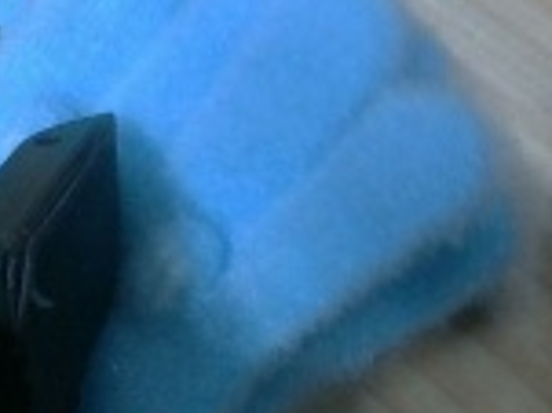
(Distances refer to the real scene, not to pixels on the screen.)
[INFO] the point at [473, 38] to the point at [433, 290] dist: 42 millimeters.
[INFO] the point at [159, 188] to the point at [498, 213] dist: 49 millimeters.
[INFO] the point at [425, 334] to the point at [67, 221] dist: 54 millimeters.
